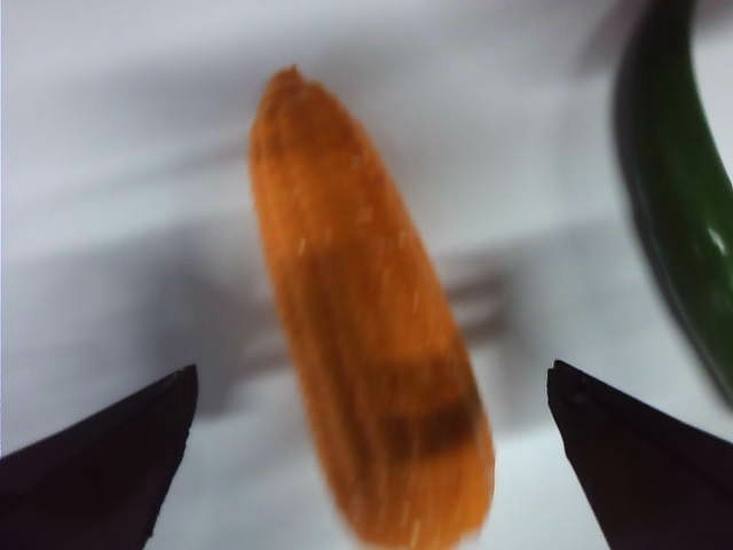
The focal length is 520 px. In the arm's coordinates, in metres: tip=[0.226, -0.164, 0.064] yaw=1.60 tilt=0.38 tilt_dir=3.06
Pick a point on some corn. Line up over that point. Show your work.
Corn: at (368, 344)
Where the gripper would land: (374, 380)
Offset right in the picture ~ -0.002 m
Offset up in the picture ~ 0.010 m
Picture right, in the arm's axes = (cos(yaw), sin(yaw)) = (cos(1.60), sin(1.60)) = (-0.029, 1.000)
Picture up, in the arm's axes = (-sin(yaw), cos(yaw)) = (-1.000, -0.029)
Move = offset right * picture right + offset up * picture up = -0.002 * (-0.029, 1.000) + 0.010 * (-1.000, -0.029) = (-0.010, -0.002) m
Target = tip + move = (0.226, -0.164) + (-0.010, -0.002) = (0.216, -0.166) m
Distance to move = sqrt((-0.010)**2 + (-0.002)**2) = 0.010 m
Lined up to begin with (within 0.02 m)? 0.010 < 0.02, so yes
